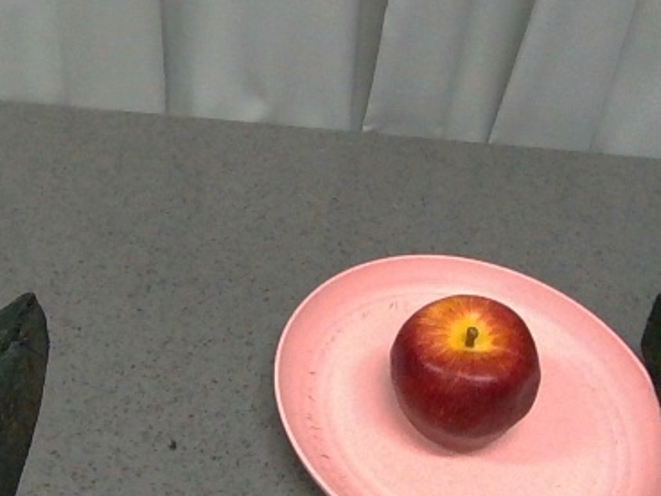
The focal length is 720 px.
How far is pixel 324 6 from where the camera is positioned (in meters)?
0.644

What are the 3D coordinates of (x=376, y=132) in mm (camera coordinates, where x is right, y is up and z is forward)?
(46, 119, 731)

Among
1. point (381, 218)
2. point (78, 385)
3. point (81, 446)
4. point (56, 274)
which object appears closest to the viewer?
point (81, 446)

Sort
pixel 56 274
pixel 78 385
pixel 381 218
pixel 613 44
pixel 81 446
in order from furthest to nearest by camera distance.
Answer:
1. pixel 613 44
2. pixel 381 218
3. pixel 56 274
4. pixel 78 385
5. pixel 81 446

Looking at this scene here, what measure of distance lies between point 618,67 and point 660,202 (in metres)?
0.132

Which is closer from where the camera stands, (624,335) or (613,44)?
(624,335)

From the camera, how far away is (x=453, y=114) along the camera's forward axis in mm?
720

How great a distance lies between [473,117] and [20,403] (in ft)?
2.212

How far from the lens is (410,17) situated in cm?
64.1

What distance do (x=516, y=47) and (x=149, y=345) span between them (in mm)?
435

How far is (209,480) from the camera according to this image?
39.9 cm

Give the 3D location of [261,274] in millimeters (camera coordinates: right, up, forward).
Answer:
(-53, -19, 542)

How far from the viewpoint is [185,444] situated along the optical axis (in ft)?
1.363

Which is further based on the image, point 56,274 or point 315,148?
point 315,148

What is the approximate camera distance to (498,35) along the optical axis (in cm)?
66.7

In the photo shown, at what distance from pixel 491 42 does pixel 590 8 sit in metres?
0.089

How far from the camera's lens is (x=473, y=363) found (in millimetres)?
388

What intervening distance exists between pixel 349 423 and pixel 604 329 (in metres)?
0.181

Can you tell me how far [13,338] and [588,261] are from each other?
0.563m

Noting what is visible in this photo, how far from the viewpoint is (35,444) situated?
1.327ft

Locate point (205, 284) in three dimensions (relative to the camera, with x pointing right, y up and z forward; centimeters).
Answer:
(-9.2, -2.7, 52.5)

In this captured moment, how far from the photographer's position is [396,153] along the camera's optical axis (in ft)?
2.293

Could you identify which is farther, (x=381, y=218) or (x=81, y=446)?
(x=381, y=218)
